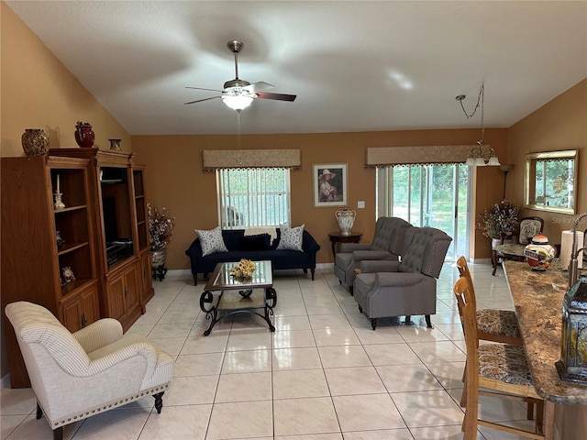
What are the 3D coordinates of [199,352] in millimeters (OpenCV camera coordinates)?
(-903, 1273, 3744)

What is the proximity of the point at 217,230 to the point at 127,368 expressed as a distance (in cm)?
394

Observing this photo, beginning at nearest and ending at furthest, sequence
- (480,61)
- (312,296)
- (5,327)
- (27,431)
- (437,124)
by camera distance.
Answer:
(27,431) < (5,327) < (480,61) < (312,296) < (437,124)

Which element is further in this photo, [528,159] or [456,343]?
[528,159]

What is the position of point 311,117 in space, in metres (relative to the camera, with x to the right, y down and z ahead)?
(0.28, -1.63, 6.21)

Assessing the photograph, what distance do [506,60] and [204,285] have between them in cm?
512

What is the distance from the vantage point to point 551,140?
5.80m

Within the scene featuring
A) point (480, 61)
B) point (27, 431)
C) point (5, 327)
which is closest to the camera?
point (27, 431)

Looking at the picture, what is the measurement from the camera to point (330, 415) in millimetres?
2693

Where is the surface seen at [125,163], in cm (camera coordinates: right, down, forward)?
(-198, -67, 460)

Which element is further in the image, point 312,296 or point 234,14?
point 312,296

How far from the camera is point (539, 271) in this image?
2895 millimetres

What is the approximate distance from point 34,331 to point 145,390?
2.78 feet

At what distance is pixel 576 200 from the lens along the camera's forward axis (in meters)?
5.27

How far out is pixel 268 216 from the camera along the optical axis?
698 cm

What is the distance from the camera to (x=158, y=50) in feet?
13.6

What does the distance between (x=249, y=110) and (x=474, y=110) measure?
3.53 metres

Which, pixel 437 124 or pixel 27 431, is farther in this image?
pixel 437 124

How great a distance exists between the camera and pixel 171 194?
675cm

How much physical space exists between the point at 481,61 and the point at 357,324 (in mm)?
3346

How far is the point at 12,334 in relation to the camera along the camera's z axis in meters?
3.08

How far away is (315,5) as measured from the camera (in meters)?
3.45

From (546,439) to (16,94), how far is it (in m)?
4.59
